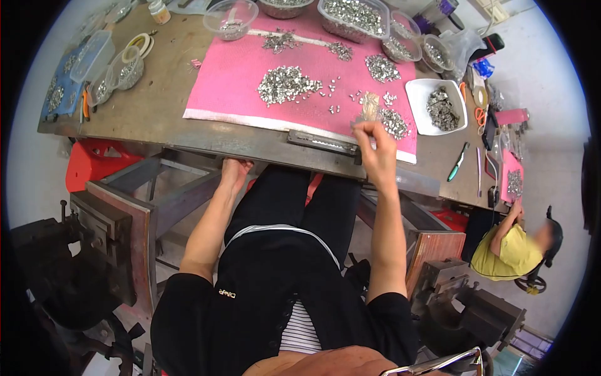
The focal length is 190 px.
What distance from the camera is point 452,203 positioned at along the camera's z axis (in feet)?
4.150

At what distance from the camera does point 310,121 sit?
1.184 ft

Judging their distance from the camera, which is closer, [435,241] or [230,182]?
[230,182]

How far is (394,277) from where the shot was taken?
32.8 cm

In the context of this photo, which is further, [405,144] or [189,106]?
[405,144]

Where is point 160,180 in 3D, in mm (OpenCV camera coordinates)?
(-816, -30, 897)

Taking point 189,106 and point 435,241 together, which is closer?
point 189,106

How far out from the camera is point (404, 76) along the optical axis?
1.281 feet

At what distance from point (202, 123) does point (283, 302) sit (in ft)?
1.129

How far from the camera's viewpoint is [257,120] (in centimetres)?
34.4

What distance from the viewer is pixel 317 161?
38.3cm

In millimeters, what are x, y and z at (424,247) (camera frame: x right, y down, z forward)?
(386, 193, 492)

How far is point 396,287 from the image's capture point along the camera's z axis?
0.304m

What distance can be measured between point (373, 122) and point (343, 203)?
27.5cm

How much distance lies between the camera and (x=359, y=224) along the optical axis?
934 mm

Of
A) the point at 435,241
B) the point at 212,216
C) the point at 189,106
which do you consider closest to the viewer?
the point at 189,106

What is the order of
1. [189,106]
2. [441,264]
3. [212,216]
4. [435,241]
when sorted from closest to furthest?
1. [189,106]
2. [212,216]
3. [441,264]
4. [435,241]

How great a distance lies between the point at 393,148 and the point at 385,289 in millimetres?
260

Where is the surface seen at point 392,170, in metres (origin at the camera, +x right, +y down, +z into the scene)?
(0.157, -0.027, 0.305)

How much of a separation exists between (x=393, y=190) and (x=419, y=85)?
1.046 feet

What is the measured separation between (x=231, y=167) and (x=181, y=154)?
704mm

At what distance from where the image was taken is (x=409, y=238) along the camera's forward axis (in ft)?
1.771

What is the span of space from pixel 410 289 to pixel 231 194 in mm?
618
